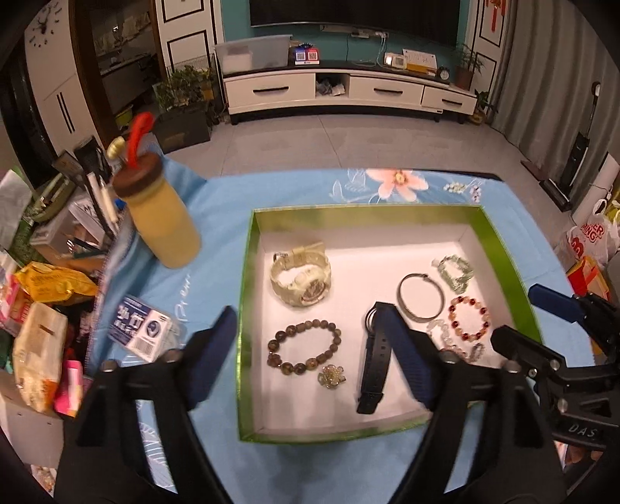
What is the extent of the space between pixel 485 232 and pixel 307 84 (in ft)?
5.013

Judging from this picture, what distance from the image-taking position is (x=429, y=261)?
27.5 centimetres

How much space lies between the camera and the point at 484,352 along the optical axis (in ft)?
0.643

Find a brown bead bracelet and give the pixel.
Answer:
[303, 345]

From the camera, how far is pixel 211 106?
4.544 feet

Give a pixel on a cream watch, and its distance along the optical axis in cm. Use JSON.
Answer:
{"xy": [300, 277], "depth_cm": 22.1}

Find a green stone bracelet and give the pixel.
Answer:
[455,271]

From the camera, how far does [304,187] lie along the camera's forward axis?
0.359 m

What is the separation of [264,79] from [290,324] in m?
1.553

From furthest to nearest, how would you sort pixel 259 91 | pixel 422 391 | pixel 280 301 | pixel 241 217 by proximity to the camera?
1. pixel 259 91
2. pixel 241 217
3. pixel 280 301
4. pixel 422 391

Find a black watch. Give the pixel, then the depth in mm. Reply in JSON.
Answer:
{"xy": [373, 358], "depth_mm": 185}

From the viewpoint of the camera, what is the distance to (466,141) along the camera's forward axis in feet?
4.856

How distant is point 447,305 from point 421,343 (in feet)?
0.633

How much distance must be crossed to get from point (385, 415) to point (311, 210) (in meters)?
0.214

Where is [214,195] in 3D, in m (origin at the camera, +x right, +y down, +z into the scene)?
(-0.152, -0.080, 0.351)

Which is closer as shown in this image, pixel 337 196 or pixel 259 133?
pixel 337 196

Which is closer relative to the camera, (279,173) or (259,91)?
(279,173)

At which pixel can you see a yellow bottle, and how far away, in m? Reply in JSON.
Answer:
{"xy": [162, 221], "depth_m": 0.226}

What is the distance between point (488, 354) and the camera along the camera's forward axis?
19.4cm

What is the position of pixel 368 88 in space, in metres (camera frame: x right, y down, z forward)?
(0.415, -1.107, 1.377)

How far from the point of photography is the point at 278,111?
1501 mm

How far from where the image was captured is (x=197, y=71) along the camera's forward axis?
3.951 feet

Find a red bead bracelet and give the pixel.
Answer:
(469, 318)
